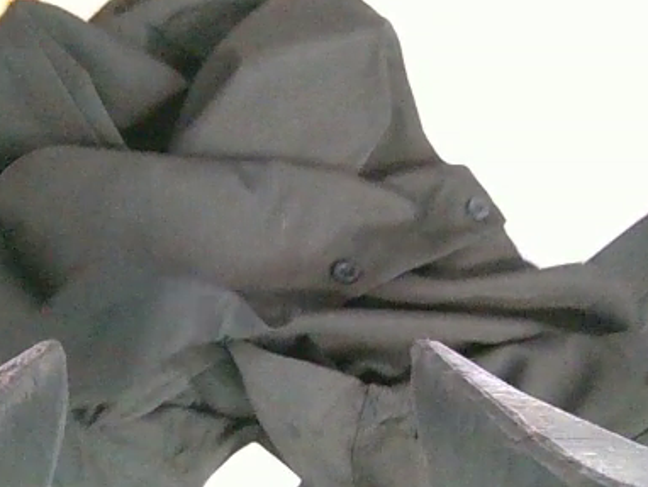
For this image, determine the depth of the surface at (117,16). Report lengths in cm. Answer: 31.5 centimetres, roughly.
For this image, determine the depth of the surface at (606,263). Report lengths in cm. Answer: 45.8 centimetres, roughly.
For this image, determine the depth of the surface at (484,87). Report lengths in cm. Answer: 45.1 centimetres, roughly.
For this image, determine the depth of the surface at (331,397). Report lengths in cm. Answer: 29.3 centimetres, roughly.
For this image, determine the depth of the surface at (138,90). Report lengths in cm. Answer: 29.1 centimetres, roughly.
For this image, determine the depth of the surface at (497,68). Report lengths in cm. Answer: 46.1 centimetres, roughly.
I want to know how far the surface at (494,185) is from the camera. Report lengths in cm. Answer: I'd say 43.7 centimetres.
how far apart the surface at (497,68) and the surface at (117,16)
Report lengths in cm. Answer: ~25.9 centimetres
